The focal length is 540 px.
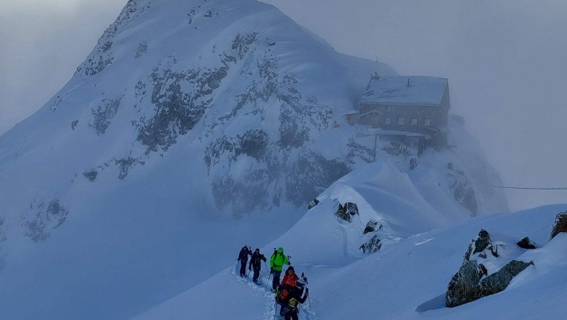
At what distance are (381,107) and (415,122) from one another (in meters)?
5.32

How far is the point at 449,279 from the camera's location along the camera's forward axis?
17.7m

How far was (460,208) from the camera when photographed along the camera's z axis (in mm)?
71141

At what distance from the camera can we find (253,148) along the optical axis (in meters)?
78.6

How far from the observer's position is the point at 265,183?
7562 cm

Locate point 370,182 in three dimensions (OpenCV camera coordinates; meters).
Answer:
(6.76, 1.74, 42.10)

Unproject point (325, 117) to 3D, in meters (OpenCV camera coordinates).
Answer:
(6.04, -6.04, 78.51)

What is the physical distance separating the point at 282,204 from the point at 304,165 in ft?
20.4

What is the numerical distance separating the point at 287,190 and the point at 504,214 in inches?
2087

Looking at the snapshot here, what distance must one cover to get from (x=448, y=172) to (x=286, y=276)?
6408cm

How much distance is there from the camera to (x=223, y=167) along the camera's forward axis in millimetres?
79284

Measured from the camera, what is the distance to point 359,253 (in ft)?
102

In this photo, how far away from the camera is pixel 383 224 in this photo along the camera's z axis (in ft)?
105

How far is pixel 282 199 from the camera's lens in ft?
243

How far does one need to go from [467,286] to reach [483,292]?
563 millimetres

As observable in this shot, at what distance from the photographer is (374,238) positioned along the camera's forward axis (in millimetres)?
30416

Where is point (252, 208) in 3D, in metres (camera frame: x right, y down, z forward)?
(-4.27, 6.64, 75.08)

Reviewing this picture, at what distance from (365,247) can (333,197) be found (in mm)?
11774
